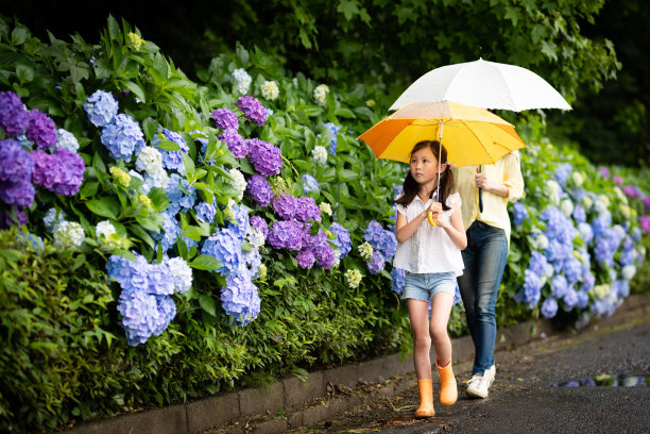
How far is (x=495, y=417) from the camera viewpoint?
418cm

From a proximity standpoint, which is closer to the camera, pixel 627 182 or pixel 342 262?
pixel 342 262

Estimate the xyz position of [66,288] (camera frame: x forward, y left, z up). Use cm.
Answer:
(318, 113, -31)

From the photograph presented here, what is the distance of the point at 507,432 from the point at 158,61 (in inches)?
106

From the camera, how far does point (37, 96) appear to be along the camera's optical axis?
3.47m

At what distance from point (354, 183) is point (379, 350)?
1219 mm

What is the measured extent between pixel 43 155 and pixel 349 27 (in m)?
3.75

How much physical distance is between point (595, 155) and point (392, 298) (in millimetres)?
13583

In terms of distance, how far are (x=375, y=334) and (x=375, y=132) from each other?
1398mm

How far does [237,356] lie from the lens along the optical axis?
3.84 meters

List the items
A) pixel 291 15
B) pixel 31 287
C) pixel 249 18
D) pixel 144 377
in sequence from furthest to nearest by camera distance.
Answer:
pixel 249 18 → pixel 291 15 → pixel 144 377 → pixel 31 287

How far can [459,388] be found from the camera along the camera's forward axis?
4977 millimetres

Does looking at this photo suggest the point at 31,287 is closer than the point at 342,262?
Yes

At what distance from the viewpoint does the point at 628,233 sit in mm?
8859

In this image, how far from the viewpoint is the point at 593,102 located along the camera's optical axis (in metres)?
17.6

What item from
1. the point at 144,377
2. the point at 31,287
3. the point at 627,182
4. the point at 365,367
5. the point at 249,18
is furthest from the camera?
the point at 627,182

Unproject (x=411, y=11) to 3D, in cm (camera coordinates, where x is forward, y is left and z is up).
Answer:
(602, -71, 170)

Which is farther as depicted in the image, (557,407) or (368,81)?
(368,81)

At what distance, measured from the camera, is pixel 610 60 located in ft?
21.0

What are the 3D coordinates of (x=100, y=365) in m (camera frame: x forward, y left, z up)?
(3.24, 1.00, -0.66)

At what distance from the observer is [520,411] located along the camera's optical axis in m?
4.34

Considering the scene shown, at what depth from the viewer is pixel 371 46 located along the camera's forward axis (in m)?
6.79

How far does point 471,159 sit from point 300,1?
2426mm
